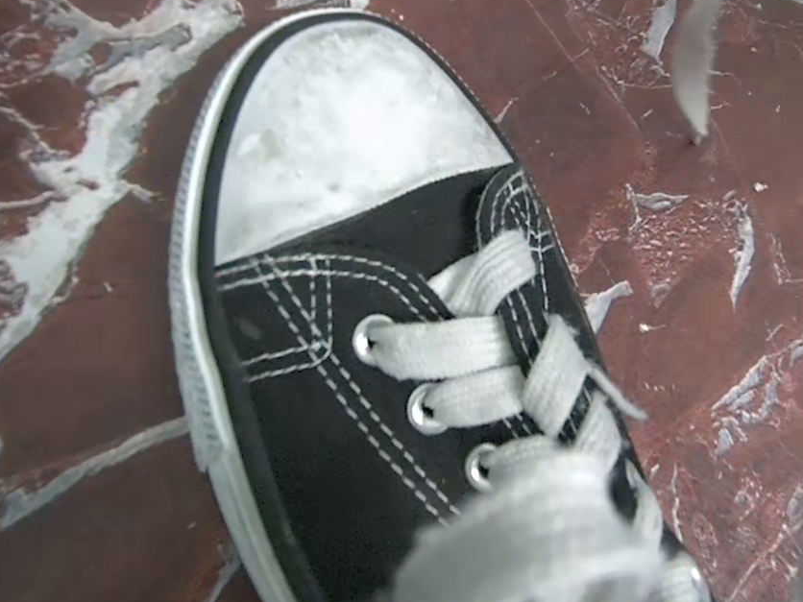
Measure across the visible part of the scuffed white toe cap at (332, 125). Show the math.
True span: about 4.2 cm
Endpoints: (299, 33), (363, 211)
Apparent span = sqrt((363 - 299)^2 + (211 - 33)^2) = 189 px
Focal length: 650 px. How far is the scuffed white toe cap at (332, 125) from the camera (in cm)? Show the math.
Depth = focal length * true span / apparent span = 650 * 4.2 / 189 = 14.4 cm
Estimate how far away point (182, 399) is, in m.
0.14
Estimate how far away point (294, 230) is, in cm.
13.1
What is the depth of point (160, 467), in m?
0.14
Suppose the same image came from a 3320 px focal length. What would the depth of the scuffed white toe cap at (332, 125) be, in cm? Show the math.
Depth = focal length * true span / apparent span = 3320 * 4.2 / 189 = 73.8 cm
